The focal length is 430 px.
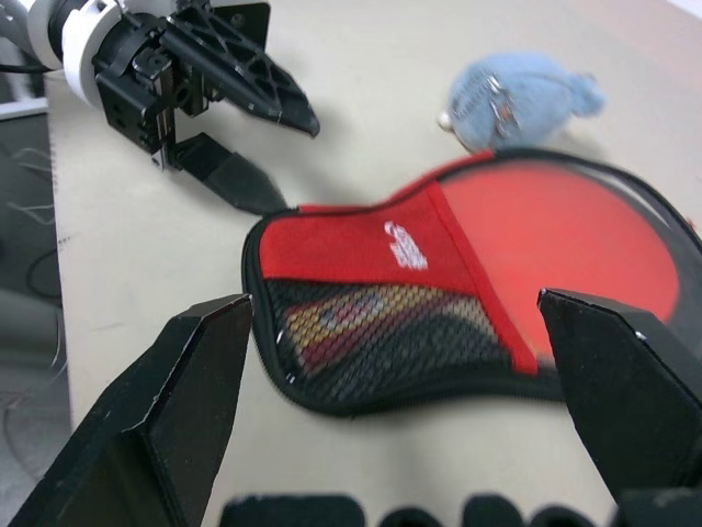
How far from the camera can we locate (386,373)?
0.531 feet

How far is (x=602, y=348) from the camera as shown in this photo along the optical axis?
0.254 feet

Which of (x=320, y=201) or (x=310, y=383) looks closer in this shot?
(x=310, y=383)

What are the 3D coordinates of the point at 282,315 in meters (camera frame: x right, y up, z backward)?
(-0.026, -0.021, -0.176)

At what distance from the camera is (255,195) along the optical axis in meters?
0.249

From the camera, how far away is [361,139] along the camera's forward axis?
0.997 feet

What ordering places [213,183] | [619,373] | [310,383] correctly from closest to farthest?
[619,373], [310,383], [213,183]

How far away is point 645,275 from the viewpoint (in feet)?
0.775

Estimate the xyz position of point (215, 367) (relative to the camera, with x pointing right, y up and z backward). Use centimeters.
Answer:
(-2.4, -1.9, -7.9)

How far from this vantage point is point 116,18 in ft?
0.622

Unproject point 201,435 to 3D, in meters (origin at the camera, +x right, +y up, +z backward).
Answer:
(-0.024, -0.029, -0.072)

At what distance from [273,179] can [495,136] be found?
138 millimetres

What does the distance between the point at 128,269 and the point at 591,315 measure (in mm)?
219

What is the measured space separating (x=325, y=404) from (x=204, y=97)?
163 millimetres

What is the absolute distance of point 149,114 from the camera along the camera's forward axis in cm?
19.5

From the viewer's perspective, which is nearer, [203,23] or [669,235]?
[203,23]

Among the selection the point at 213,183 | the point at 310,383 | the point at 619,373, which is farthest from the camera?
the point at 213,183

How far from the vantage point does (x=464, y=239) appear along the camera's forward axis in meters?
0.210

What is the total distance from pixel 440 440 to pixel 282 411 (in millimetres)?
71

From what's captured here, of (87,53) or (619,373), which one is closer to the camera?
(619,373)

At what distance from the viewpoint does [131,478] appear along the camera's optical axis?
5.8cm

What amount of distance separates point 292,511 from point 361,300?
0.132 metres

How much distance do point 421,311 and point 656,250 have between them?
16.3 cm
